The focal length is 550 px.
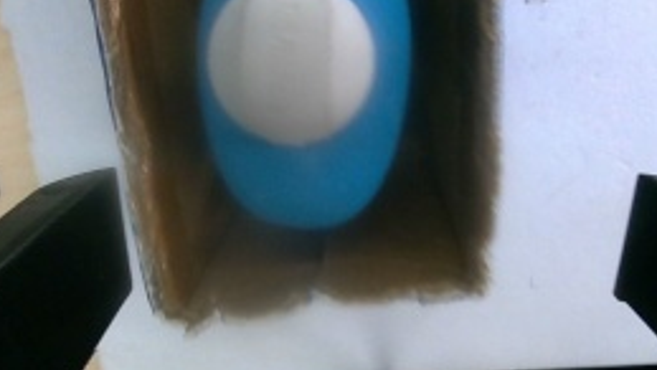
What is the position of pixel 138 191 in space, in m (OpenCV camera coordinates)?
(-0.051, 0.002, 0.145)

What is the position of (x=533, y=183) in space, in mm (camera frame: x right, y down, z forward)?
(115, -1, 311)

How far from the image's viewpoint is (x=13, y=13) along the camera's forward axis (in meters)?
0.299

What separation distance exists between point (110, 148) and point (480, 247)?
241mm

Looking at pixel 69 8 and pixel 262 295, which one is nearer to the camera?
pixel 262 295

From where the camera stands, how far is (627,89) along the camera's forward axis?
0.293 m

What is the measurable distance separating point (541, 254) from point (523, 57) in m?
0.115

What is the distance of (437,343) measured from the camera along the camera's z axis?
0.344 m

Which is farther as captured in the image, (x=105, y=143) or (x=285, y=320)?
(x=285, y=320)

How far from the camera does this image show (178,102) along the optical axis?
0.566ft

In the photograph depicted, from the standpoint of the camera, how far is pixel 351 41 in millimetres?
102

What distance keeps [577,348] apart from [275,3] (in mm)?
321

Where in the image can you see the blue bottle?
(308, 168)

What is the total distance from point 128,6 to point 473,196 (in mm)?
106

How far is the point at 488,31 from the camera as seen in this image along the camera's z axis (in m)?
0.132

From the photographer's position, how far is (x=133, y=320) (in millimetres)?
349

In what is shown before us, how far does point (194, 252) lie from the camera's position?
17.1 centimetres

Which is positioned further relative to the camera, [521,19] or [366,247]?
[521,19]
